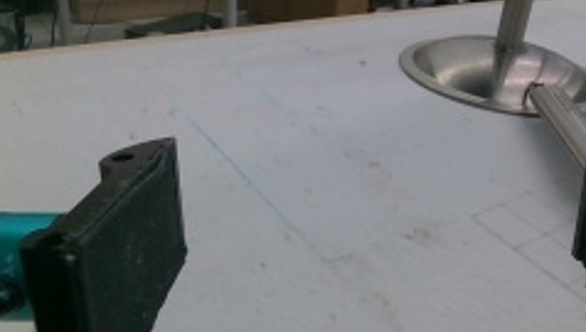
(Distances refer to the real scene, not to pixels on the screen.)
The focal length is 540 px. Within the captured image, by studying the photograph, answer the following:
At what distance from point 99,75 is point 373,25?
238 mm

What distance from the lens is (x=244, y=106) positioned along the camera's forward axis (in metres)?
0.308

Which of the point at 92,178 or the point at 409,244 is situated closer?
the point at 409,244

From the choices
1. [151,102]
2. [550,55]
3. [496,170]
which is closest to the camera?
[496,170]

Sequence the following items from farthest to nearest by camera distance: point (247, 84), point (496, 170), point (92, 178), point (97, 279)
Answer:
point (247, 84) > point (496, 170) > point (92, 178) > point (97, 279)

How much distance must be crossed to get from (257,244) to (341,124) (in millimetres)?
114

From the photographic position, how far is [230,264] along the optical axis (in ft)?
0.639

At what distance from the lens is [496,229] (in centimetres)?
21.8

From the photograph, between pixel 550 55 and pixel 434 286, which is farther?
pixel 550 55

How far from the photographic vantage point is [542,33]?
48.4cm

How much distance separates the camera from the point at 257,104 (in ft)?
1.022

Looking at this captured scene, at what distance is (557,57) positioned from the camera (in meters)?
0.392

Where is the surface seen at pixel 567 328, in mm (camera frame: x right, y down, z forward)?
(91, 54, 173)

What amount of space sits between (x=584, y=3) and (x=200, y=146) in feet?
1.821

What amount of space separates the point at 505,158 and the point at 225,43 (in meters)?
0.226

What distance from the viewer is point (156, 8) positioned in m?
2.480

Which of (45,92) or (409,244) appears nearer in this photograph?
(409,244)

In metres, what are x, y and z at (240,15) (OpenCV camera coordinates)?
(-0.259, -0.749, 2.655)

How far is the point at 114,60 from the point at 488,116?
0.244 metres

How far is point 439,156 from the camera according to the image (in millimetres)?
270

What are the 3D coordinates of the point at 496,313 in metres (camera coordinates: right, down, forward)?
(0.069, 0.050, 0.178)

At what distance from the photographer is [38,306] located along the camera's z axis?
70mm
